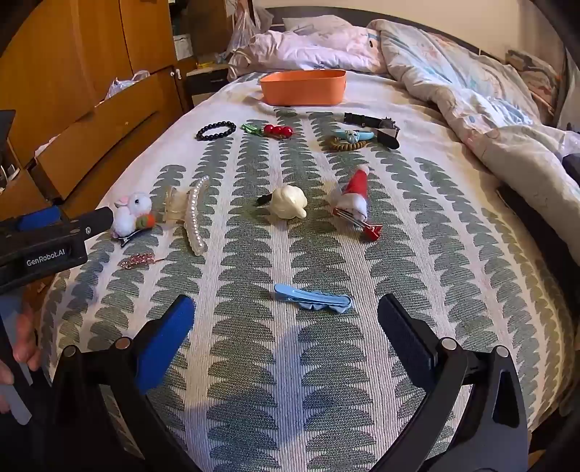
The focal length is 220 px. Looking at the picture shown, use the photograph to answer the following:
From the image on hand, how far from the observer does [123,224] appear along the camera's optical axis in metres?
0.196

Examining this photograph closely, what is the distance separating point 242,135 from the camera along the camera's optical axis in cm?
36.6

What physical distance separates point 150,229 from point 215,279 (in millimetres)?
113

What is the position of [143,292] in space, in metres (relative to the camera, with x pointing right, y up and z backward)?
(-0.132, -0.055, -0.171)

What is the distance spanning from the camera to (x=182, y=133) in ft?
1.272

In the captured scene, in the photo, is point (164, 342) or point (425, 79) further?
point (425, 79)

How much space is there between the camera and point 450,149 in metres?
0.307

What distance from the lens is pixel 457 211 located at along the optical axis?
7.89 inches

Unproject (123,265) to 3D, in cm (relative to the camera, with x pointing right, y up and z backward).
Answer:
(-17.0, -3.4, -18.7)

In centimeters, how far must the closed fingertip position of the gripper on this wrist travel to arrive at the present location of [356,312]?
6.2

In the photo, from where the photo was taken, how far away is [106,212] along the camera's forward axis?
0.436 ft

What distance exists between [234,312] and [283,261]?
0.060 metres

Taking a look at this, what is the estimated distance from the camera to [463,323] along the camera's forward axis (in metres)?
0.132

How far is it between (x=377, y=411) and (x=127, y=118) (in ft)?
3.979

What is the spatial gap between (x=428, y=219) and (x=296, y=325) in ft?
0.530

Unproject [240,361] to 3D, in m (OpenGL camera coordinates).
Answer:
(-0.032, -0.090, -0.136)

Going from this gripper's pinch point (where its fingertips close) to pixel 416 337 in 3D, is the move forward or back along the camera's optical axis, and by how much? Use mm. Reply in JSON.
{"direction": "back", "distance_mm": 60}

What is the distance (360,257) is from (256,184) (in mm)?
154

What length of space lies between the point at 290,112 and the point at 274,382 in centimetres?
43.1

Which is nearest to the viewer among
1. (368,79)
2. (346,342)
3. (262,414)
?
(262,414)

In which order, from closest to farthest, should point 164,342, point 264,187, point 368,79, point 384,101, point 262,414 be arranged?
1. point 164,342
2. point 262,414
3. point 264,187
4. point 384,101
5. point 368,79

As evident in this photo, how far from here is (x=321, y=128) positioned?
0.360m

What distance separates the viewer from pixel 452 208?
202mm

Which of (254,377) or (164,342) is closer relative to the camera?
(164,342)

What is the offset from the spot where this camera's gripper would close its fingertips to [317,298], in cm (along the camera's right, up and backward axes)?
(2.1, -1.1, -2.8)

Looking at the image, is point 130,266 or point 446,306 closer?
point 446,306

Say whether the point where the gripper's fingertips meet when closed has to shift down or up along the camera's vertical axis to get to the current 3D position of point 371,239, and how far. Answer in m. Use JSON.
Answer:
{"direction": "up", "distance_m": 0.030}
